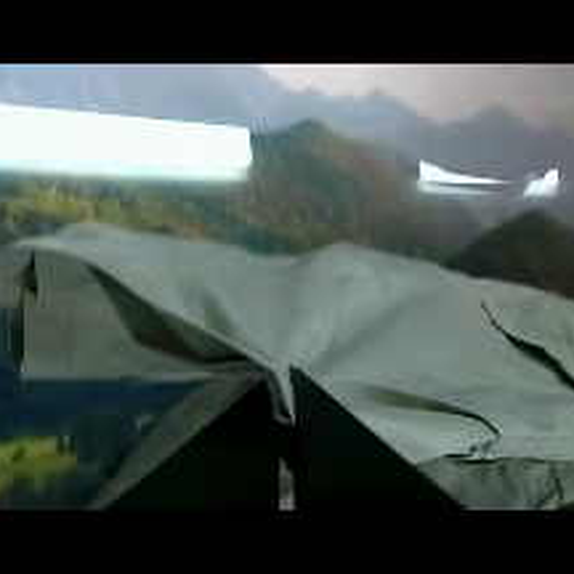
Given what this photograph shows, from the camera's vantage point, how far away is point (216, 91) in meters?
0.452

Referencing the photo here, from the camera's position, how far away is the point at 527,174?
0.619 metres

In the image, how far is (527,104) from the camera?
625 millimetres

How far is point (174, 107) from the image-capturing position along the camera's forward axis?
17.08 inches

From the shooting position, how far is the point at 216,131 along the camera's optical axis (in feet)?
1.473

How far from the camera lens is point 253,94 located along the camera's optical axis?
468 millimetres

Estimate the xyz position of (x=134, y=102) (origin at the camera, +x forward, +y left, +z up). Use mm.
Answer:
(419, 100, 122)

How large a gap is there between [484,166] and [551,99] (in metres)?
0.124

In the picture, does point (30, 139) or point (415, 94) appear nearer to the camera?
point (30, 139)

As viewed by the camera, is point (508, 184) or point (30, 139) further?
point (508, 184)

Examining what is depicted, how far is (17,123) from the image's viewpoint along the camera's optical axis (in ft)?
1.242

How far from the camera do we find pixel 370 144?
1.713 feet

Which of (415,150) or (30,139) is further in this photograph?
(415,150)

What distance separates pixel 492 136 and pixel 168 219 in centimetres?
33.4

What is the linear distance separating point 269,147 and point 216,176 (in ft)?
0.170

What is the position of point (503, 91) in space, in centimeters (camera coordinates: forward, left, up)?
(60.8, -20.3, 18.4)

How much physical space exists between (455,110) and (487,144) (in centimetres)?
4.7

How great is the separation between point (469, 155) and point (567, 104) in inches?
6.15

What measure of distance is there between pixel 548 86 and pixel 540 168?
85 millimetres

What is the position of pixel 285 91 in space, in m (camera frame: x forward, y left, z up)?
(0.483, 0.001, 0.147)

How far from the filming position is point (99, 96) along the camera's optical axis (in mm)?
407
